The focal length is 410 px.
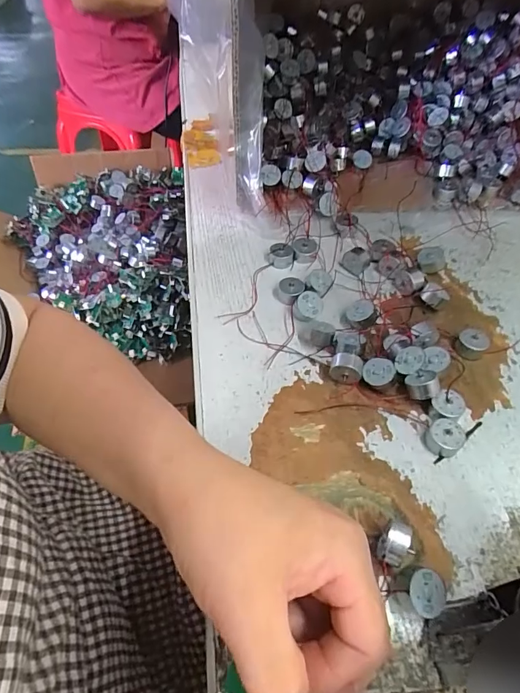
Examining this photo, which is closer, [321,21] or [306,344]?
[306,344]

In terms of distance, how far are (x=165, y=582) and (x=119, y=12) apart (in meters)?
1.31

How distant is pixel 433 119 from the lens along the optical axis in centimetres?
50.4

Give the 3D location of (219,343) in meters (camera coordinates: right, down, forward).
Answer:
(-0.034, -0.003, 0.346)

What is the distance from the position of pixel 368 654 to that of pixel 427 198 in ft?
1.48

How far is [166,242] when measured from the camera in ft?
2.05

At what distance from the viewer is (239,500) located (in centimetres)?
16.5

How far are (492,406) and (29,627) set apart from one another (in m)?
0.33

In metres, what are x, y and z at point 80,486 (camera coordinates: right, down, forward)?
(-0.197, 0.153, 0.448)

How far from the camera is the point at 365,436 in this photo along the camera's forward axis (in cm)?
29.8

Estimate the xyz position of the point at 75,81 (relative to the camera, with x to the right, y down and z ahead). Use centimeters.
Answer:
(-53.5, -76.7, 119.5)

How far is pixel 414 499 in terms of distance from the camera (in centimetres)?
27.1

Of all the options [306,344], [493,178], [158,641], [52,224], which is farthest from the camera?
[52,224]

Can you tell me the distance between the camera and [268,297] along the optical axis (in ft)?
1.26

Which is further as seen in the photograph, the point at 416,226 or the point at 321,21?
the point at 321,21

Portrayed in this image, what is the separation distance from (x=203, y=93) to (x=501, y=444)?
0.83 m

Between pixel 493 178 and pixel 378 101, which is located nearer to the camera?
pixel 493 178

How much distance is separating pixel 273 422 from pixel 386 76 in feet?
1.64

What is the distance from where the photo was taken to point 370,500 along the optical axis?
271 mm

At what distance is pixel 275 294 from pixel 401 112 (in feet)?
1.04

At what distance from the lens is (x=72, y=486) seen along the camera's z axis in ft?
1.45

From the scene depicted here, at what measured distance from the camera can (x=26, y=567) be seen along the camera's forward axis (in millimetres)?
212

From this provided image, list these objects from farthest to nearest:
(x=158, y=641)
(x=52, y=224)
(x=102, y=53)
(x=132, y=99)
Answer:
(x=132, y=99) > (x=102, y=53) > (x=52, y=224) > (x=158, y=641)
